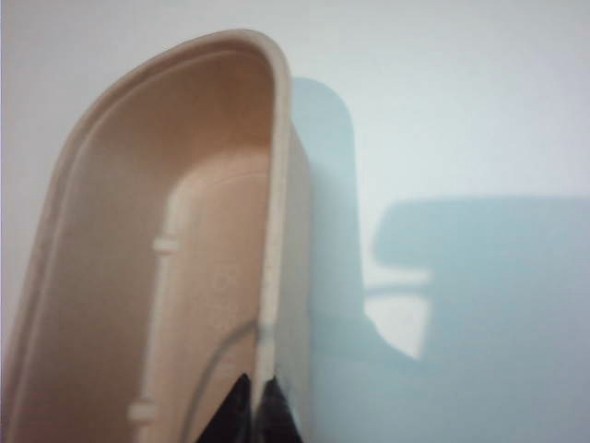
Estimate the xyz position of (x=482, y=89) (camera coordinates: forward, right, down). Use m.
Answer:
(0.171, 0.074, -0.053)

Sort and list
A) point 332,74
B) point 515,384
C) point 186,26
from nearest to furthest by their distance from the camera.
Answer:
point 515,384, point 332,74, point 186,26

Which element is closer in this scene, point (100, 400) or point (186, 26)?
point (100, 400)

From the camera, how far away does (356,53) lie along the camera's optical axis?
197 millimetres

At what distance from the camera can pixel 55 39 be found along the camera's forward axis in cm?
28.7

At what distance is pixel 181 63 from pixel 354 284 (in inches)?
4.36

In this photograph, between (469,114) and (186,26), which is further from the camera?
(186,26)

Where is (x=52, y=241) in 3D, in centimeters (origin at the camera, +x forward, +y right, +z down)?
(16.4, -9.7, 0.8)

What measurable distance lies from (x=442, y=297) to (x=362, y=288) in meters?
0.03

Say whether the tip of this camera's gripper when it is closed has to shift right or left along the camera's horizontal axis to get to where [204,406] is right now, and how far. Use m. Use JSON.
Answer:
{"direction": "left", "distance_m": 0.031}

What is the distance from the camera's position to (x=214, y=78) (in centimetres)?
16.7

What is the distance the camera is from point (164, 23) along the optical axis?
25.1 cm

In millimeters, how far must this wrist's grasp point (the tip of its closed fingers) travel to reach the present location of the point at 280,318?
18

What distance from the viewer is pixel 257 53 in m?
0.15

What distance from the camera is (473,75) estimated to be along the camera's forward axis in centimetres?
17.4

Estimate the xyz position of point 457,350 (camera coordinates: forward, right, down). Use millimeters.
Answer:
(149, 56, 46)

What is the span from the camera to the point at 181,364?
18.2 centimetres

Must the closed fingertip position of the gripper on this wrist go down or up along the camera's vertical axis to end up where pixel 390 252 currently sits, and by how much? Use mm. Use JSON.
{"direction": "up", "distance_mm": 24}

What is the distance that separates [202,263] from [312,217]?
55 mm

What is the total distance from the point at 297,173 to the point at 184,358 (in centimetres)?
9.7

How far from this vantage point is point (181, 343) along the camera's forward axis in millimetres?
185

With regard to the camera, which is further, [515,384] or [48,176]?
[48,176]

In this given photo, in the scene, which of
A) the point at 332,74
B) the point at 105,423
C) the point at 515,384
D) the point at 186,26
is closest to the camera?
the point at 515,384

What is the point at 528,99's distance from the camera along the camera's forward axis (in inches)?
6.42

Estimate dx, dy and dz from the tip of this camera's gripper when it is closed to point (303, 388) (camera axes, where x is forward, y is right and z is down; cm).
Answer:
(5.4, 1.0, 2.3)

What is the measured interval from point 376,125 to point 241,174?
6.6cm
